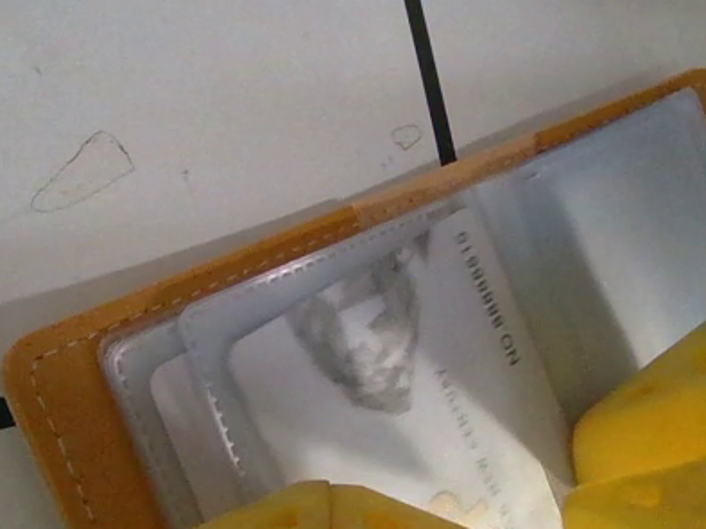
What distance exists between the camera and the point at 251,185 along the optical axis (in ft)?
0.36

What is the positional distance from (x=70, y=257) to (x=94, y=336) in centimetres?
1.1

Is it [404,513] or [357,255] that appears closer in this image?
[404,513]

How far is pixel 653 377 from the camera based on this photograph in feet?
0.42

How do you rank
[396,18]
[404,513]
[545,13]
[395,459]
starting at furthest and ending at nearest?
[545,13], [396,18], [395,459], [404,513]

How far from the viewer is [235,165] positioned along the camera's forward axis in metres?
0.11

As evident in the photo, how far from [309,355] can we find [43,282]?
38 mm

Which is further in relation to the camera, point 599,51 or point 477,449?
point 599,51

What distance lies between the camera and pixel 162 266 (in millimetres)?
100

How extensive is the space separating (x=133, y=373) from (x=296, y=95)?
52mm

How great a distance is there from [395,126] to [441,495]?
62 mm

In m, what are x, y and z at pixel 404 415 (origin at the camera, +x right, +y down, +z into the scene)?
(0.008, 0.023, 0.109)

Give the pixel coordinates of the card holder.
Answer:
[74,404]

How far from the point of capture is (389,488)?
10.6 cm

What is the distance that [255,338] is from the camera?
99 mm

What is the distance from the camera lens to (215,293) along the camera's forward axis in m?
0.10

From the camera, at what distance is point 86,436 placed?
0.09m

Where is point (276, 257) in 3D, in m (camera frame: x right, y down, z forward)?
(-0.012, -0.001, 0.107)
